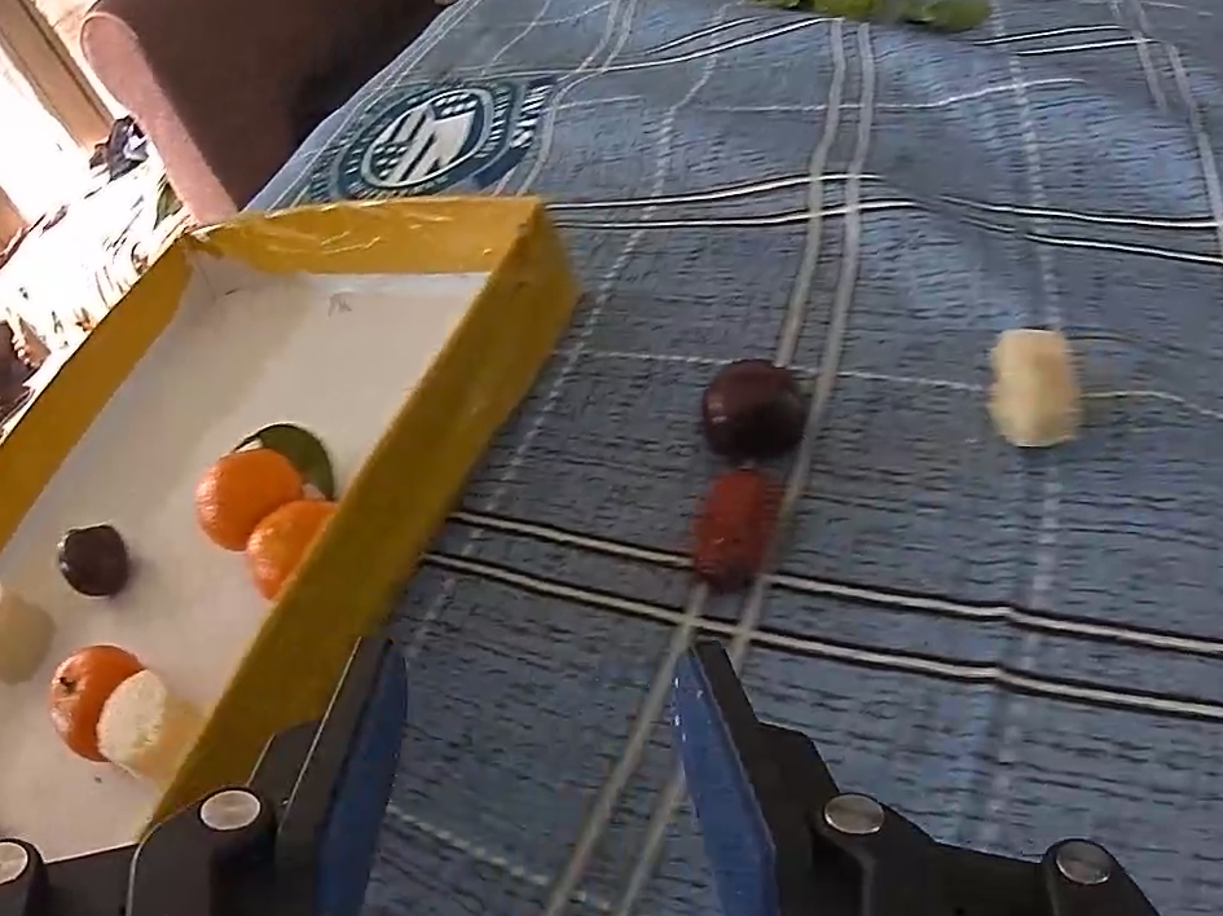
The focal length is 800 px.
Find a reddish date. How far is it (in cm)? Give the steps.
Pixel: (737, 520)
Opposite edges: (714, 586), (753, 469)
Size in the image = sqrt((753 - 714)**2 + (586 - 469)**2) = 123 px
True size ~ 2.9 cm
Distance from the camera = focal length * true size / size in the image = 800 * 2.9 / 123 = 18.9 cm
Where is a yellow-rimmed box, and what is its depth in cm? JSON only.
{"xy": [211, 311], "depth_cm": 36.9}
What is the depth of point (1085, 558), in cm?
15.2
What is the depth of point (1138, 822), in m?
0.11
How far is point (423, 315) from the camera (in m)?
0.30
